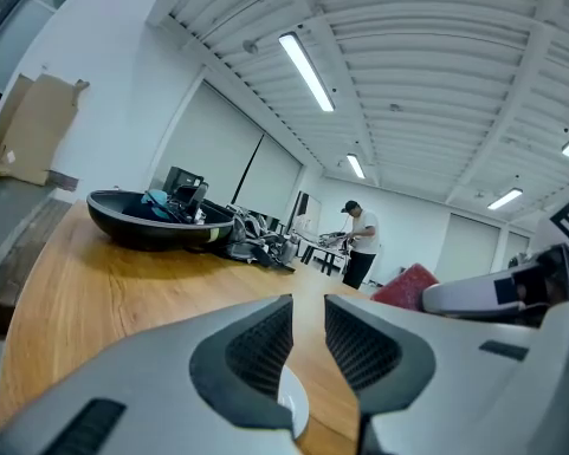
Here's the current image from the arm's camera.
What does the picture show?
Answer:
A gripper's view over a wooden table in a white room, with a person standing in the background.
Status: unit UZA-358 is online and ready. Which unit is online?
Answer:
UZA-358
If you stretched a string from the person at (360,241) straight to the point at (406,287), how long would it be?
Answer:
2.50m
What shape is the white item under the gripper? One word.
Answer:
Round
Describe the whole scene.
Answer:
A gripper with dark ribbed fingers reaches over a wooden table in a bright white room. A large black bowl-shaped container holding equipment sits on the table, and a red object is visible on the right. In the background, a person in a white shirt and dark cap stands at another table under ceiling strip lights.
